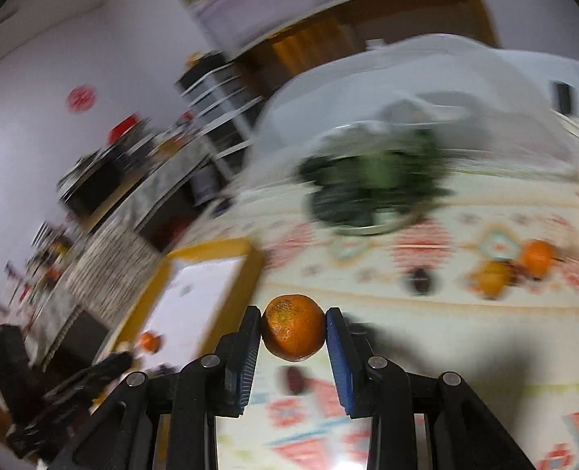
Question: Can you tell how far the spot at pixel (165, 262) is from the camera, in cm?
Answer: 45.5 cm

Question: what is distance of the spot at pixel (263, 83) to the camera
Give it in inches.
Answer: 60.5 in

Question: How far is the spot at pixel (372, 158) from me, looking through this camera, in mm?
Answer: 296 mm

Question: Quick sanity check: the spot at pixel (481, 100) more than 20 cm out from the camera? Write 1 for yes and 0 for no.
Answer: 1

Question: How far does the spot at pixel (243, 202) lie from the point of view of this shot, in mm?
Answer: 569 mm

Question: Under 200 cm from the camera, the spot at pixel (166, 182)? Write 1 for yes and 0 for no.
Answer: 1

